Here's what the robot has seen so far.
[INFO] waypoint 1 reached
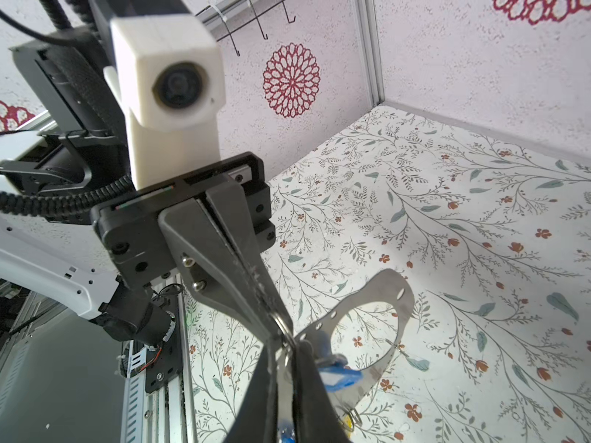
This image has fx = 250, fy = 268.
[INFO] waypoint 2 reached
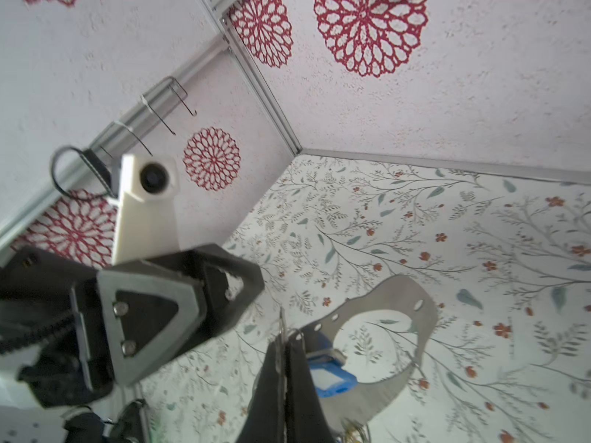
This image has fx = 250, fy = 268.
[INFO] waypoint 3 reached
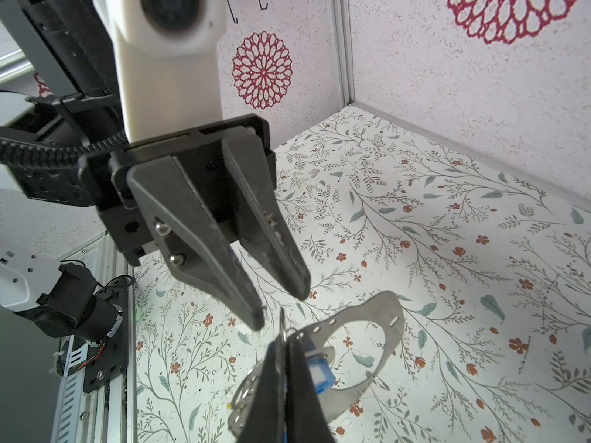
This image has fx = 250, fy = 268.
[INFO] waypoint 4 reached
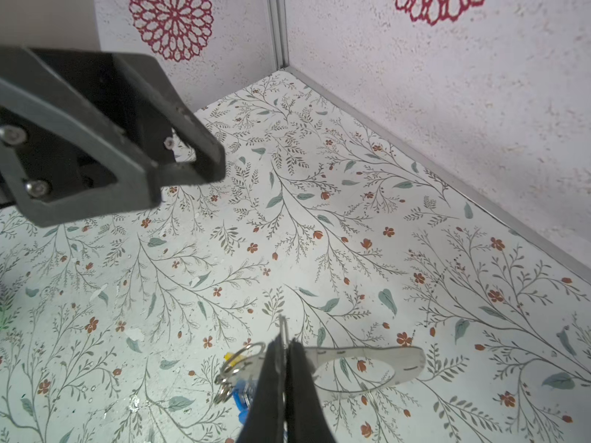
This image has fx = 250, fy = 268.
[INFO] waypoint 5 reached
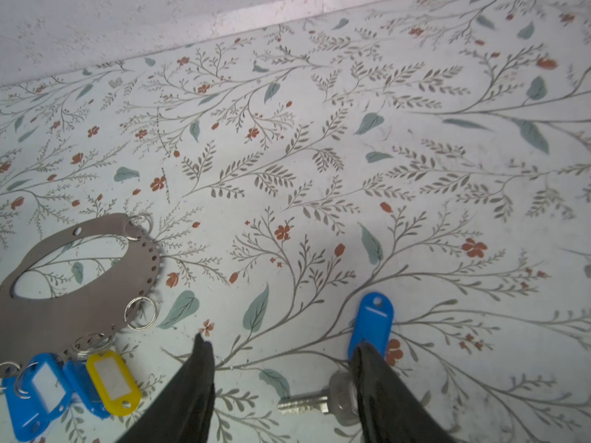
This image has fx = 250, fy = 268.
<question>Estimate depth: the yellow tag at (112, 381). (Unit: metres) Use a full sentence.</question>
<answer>The yellow tag at (112, 381) appears at a camera distance of 0.165 m.</answer>
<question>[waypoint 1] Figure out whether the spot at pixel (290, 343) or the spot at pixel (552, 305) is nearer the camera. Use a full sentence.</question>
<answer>Of the spot at pixel (552, 305) and the spot at pixel (290, 343), nearest the camera position is the spot at pixel (290, 343).</answer>
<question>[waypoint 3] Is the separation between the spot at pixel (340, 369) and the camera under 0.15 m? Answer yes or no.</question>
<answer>no</answer>
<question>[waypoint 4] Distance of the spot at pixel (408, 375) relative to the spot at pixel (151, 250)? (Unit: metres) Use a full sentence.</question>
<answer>The spot at pixel (151, 250) and the spot at pixel (408, 375) sit about 0.403 m from each other.</answer>
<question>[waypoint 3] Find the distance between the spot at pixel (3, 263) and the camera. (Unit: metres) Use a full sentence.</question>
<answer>Relative to the camera, the spot at pixel (3, 263) sits at a depth of 0.306 m.</answer>
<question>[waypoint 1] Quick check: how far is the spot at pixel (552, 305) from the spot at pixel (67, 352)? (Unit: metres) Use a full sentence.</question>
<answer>Taking depth into account, the spot at pixel (552, 305) and the spot at pixel (67, 352) are 0.913 m apart.</answer>
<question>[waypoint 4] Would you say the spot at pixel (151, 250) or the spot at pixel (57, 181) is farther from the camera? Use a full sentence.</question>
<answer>Ranking the spot at pixel (151, 250) and the spot at pixel (57, 181) by depth, the farther comes out as the spot at pixel (151, 250).</answer>
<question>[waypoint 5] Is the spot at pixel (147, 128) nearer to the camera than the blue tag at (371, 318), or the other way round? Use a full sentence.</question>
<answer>Out of the blue tag at (371, 318) and the spot at pixel (147, 128), closest to the camera is the blue tag at (371, 318).</answer>
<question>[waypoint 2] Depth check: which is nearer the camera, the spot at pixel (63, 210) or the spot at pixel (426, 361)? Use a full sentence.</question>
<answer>Between the spot at pixel (63, 210) and the spot at pixel (426, 361), the one closer to the camera is the spot at pixel (426, 361).</answer>
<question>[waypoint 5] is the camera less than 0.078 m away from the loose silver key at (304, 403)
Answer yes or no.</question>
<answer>no</answer>
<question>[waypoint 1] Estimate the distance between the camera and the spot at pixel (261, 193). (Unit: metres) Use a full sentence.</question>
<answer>The spot at pixel (261, 193) appears at a camera distance of 0.171 m.</answer>
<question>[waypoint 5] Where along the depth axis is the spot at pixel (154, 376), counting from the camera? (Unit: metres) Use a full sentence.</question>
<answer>The camera's distance to the spot at pixel (154, 376) comes out to 0.173 m.</answer>
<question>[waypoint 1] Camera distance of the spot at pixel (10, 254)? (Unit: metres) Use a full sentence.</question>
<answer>The picture puts the spot at pixel (10, 254) at a depth of 0.309 m.</answer>
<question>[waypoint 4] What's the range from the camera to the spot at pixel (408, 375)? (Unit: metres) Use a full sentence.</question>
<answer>The estimated depth of the spot at pixel (408, 375) from the camera is 0.293 m.</answer>
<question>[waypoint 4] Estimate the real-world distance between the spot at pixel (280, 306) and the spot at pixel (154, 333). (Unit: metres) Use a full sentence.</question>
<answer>The distance separating the spot at pixel (280, 306) and the spot at pixel (154, 333) is roughly 0.175 m.</answer>
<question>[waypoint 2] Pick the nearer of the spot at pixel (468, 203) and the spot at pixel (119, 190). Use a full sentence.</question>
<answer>In the comparison between the spot at pixel (468, 203) and the spot at pixel (119, 190), the closer to the camera is the spot at pixel (119, 190).</answer>
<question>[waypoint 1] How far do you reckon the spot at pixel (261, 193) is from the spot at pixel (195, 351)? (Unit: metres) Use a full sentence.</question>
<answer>The spot at pixel (261, 193) and the spot at pixel (195, 351) sit about 0.404 m from each other.</answer>
